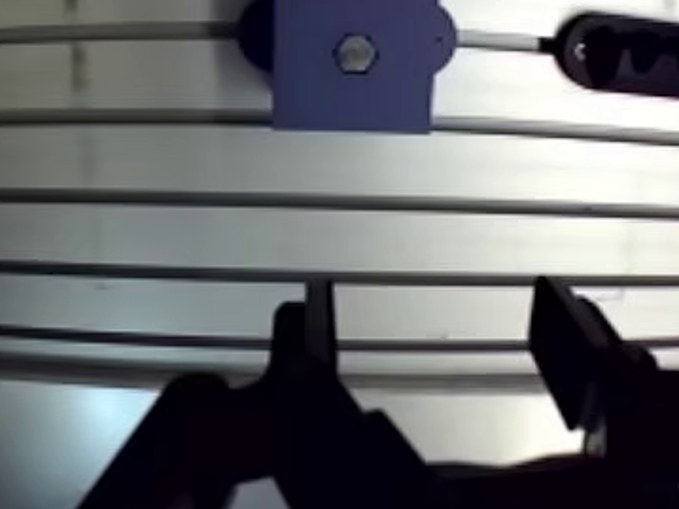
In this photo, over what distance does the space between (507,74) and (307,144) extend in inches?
4.81

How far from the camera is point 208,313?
1.503 ft

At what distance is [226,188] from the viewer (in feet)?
1.39

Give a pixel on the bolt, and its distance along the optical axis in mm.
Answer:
(354, 53), 323 mm

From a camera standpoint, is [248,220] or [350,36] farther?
[248,220]

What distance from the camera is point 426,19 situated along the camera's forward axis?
31.6 centimetres

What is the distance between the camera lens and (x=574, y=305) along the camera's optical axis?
156mm

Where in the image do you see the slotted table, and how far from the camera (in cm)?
(456, 209), 43.9 cm

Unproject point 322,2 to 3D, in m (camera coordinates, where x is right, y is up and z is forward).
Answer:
(-0.007, 0.112, 0.311)

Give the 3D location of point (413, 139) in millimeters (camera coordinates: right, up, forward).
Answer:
(43, 66, 414)

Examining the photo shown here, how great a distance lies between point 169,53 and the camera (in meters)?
0.39

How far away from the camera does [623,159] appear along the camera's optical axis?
424 millimetres

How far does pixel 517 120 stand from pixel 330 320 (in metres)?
0.29

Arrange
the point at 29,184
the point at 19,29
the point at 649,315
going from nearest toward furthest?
the point at 19,29
the point at 29,184
the point at 649,315

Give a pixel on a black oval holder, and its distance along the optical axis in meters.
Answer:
(634, 55), 0.369 meters

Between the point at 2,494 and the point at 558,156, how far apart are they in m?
0.48

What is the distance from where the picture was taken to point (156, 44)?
1.255 feet

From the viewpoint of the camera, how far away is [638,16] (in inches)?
15.12

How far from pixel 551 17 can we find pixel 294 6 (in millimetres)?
160

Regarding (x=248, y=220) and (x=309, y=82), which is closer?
(x=309, y=82)

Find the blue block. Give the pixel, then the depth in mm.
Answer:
(305, 95), 329 mm
